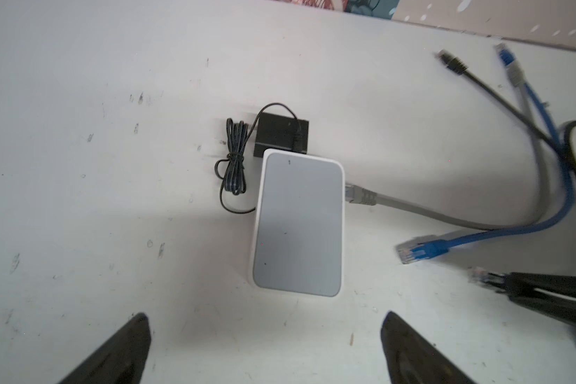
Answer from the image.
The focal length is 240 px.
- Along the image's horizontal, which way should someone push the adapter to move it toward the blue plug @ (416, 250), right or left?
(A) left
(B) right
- B
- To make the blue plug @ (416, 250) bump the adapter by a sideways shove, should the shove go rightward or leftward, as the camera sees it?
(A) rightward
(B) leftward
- B
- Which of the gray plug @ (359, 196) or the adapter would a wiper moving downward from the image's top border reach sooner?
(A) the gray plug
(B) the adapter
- B
